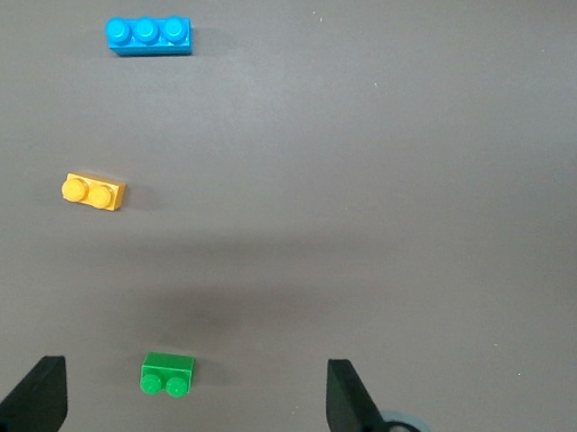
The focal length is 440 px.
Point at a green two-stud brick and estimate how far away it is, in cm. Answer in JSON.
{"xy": [168, 374], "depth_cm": 54.7}
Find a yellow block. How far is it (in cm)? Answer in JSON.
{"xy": [92, 192], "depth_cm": 51.4}
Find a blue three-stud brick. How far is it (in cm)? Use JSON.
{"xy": [149, 34], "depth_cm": 49.0}
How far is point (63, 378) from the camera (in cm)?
16.5
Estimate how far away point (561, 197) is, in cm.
56.0
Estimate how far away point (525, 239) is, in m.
0.566
